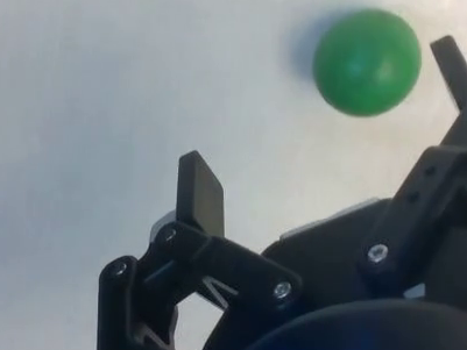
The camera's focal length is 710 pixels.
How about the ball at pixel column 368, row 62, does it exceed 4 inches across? Nope.
